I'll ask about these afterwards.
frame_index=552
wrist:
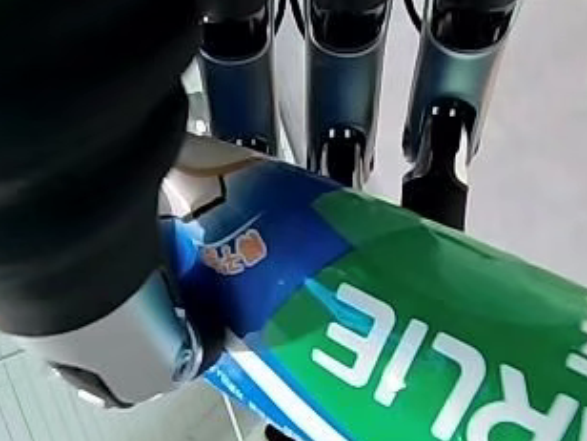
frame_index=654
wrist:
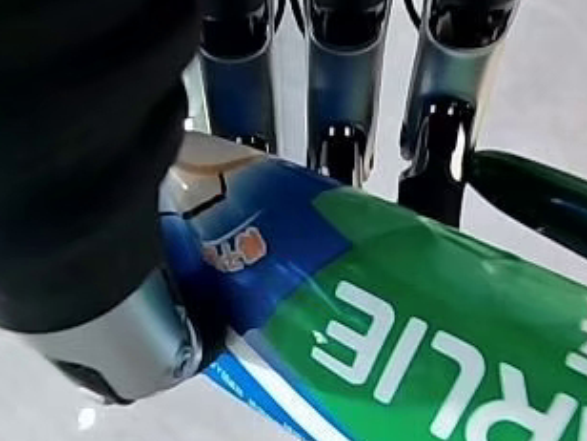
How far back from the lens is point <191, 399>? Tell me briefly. The range from the camera to point <191, 399> is 45.0 centimeters.
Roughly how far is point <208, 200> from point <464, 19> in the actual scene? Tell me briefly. The distance of point <208, 200> from point <464, 19> is about 6.2 centimeters.
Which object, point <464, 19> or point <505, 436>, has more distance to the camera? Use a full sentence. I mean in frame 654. Comparing how far point <464, 19> and point <505, 436> are from the camera, the farther is point <464, 19>.
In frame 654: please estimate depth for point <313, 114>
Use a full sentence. The estimated depth of point <313, 114> from the camera is 16.2 centimeters.
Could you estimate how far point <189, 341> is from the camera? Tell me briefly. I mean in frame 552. The distance between the lens and point <189, 341> is 11.1 centimeters.
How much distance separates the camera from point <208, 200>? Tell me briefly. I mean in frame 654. The z-distance from the camera to point <208, 200> is 11.9 centimeters.
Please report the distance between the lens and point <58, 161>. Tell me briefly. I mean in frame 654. Point <58, 161> sits 6.0 centimeters from the camera.
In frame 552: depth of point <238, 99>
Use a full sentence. The distance from the camera to point <238, 99> comes out to 14.9 centimeters.
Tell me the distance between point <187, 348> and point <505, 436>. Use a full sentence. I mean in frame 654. A string stretched from point <187, 348> to point <505, 436> would measure 5.6 centimeters.
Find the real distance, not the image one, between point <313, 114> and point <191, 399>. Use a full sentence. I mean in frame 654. The direct distance between point <313, 114> and point <191, 399> works out to 34.2 centimeters.
